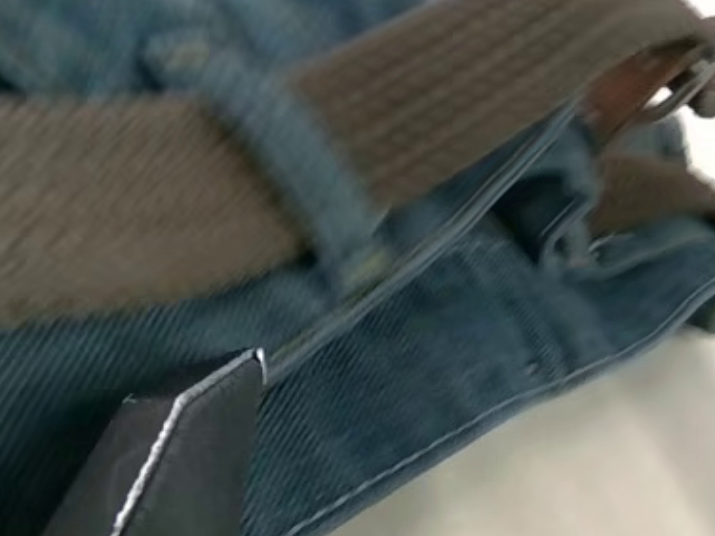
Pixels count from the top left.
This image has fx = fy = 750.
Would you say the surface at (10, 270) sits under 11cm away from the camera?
yes
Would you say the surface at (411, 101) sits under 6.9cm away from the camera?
no
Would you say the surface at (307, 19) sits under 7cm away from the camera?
no
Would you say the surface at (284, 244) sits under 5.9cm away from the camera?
no
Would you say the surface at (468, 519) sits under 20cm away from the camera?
yes
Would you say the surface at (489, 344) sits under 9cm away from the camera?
no
